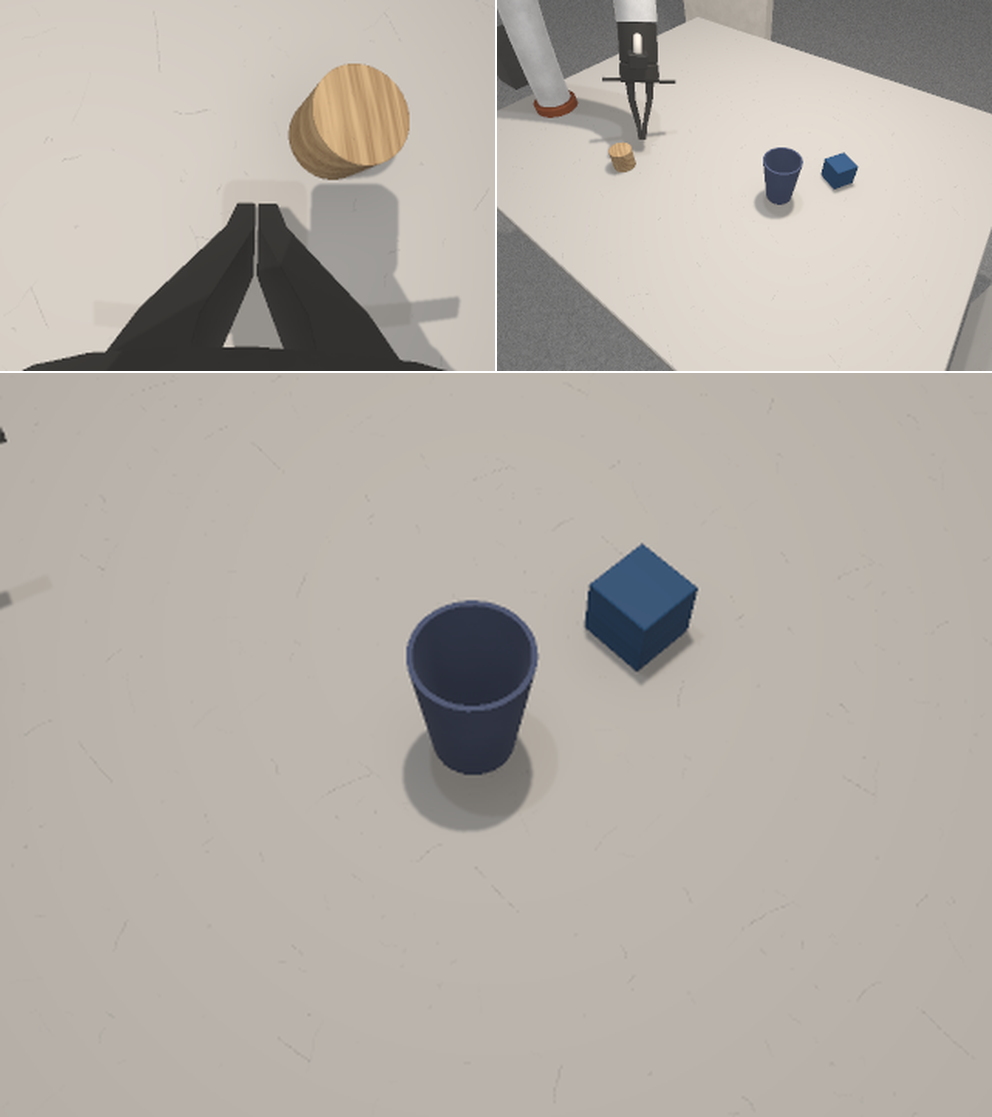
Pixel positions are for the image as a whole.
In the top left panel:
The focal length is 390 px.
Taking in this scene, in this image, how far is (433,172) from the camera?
187mm

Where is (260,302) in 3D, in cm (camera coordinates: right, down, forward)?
(0.6, 5.2, 16.8)

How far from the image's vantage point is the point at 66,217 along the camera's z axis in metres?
0.16

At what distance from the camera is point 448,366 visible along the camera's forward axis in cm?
17.5

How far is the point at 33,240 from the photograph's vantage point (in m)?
0.16

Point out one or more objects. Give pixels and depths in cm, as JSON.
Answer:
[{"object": "cylinder", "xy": [350, 122], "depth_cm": 14.1}]

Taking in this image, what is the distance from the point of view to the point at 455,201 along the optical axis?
18.7 centimetres

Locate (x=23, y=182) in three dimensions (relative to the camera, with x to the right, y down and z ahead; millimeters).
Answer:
(-104, 0, 160)

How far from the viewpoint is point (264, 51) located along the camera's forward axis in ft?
0.60

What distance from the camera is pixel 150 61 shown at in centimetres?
17.5

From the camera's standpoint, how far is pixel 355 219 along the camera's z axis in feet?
0.58
